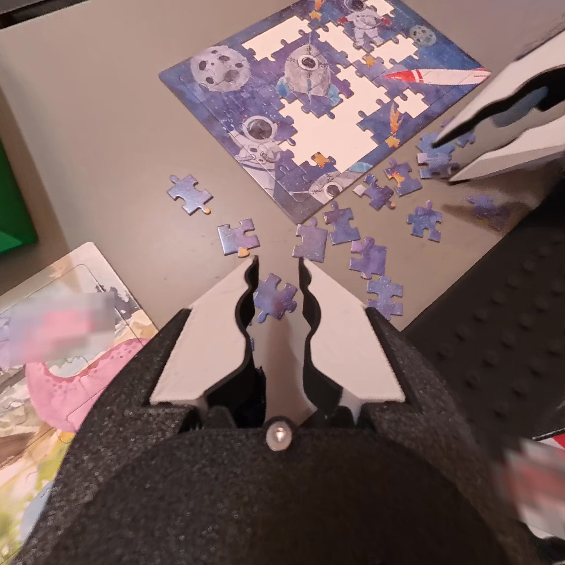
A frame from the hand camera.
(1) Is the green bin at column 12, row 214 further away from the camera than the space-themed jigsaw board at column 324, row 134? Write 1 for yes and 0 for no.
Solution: 0
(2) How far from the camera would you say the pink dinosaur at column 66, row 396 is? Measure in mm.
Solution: Close to 166 mm.
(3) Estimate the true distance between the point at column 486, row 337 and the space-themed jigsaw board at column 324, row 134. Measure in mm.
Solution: My estimate is 227 mm.
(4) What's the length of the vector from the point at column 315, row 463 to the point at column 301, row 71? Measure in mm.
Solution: About 335 mm.
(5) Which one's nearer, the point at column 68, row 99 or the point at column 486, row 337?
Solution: The point at column 486, row 337 is closer to the camera.
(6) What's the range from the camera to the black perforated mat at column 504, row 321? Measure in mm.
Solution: The camera is 180 mm from the black perforated mat at column 504, row 321.
